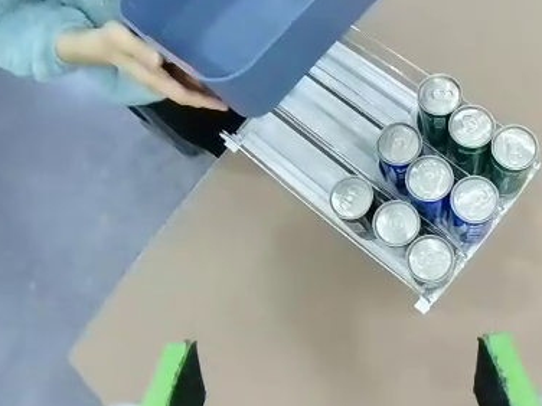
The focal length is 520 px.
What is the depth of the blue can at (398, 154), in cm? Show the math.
Actual size ≈ 4.3 cm
Edges: (377, 146), (413, 161)
Apparent size = √((413 − 377)² + (161 − 146)²) = 39 px
Depth = focal length × actual size / apparent size = 520 × 4.3 / 39 = 57.3 cm
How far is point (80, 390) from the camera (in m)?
1.620
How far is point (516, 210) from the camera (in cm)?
65.8
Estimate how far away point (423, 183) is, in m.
0.549
